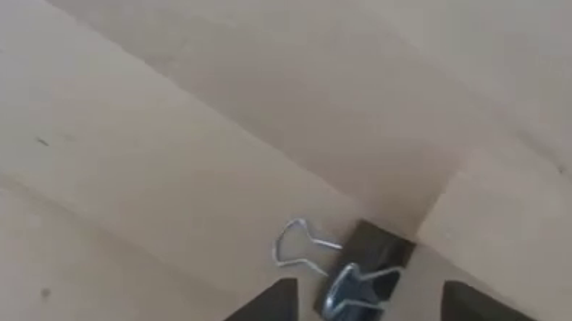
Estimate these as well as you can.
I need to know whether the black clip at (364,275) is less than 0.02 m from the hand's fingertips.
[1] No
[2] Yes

1

